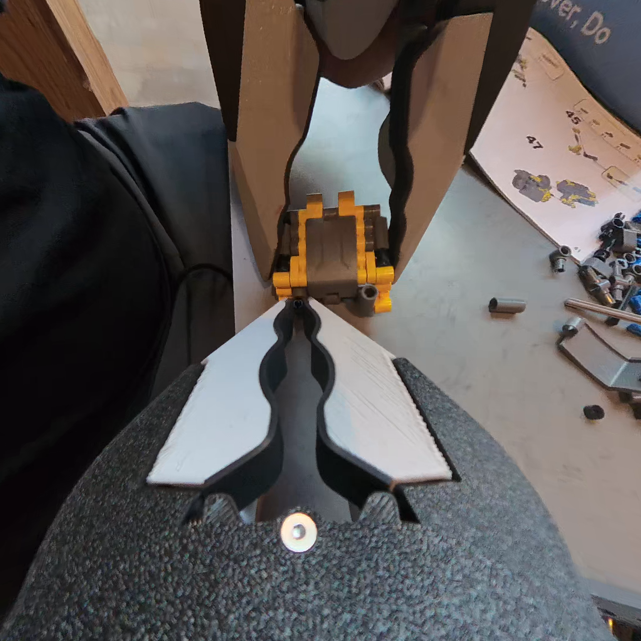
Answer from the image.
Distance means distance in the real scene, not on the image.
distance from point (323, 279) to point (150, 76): 1525 mm.
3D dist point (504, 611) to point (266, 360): 73 mm.
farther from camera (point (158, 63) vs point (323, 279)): Point (158, 63).
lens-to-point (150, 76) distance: 1186 mm.
